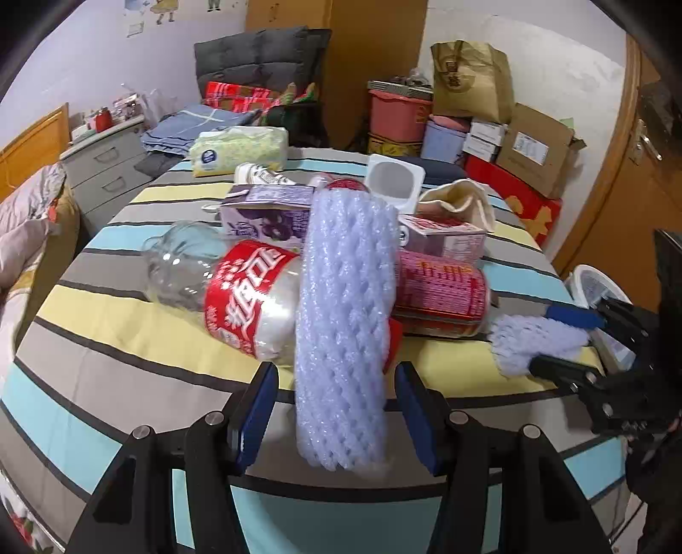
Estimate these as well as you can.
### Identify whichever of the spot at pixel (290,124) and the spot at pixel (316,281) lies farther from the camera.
Of the pair the spot at pixel (290,124) and the spot at pixel (316,281), the one farther out is the spot at pixel (290,124).

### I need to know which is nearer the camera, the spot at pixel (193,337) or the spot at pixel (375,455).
Of the spot at pixel (193,337) and the spot at pixel (375,455), the lower depth value goes to the spot at pixel (375,455).

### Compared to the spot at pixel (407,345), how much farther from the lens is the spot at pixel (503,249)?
The depth of the spot at pixel (503,249) exceeds that of the spot at pixel (407,345) by 9.7 cm.

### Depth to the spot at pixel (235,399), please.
Relative to the camera, the spot at pixel (235,399) sits at a depth of 8.3 cm.

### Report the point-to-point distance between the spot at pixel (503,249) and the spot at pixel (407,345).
The spot at pixel (407,345) lies at a distance from the spot at pixel (503,249) of about 19.8 cm.

